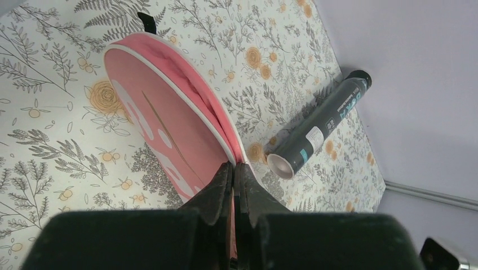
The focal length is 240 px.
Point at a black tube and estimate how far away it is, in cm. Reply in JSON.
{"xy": [292, 153], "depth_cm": 47.8}
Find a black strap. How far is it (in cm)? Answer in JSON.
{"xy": [146, 19], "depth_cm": 31.8}
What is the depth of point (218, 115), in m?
0.137
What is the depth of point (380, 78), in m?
0.649
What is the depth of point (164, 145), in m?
0.188
